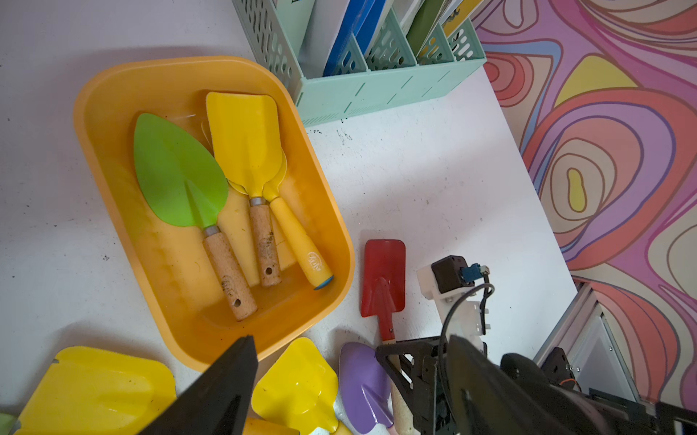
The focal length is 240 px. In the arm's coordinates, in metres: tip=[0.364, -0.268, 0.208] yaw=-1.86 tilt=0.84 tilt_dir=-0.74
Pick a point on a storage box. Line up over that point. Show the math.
Storage box: at (99, 124)
Spot straight below the gripper: (272, 309)
Gap right in the image ≈ -0.150 m
Gap up in the image ≈ 0.139 m
Image right, in the arm's axes = (cos(yaw), sin(yaw)) = (cos(-1.86), sin(-1.86)) = (-0.285, -0.958)
Image up, in the arm's axes = (-sin(yaw), cos(yaw)) = (0.958, -0.285)
Move = gap right * image right + gap up * image up = -0.150 * (-0.285, -0.958) + 0.139 * (0.958, -0.285) = (0.176, 0.104) m
Goal = tip + move = (0.364, -0.268) + (0.176, 0.104) = (0.540, -0.164) m
Length of the move = sqrt(0.176^2 + 0.104^2) = 0.204 m
Lined up before the move (within 0.02 m)? 0.204 >= 0.02, so no
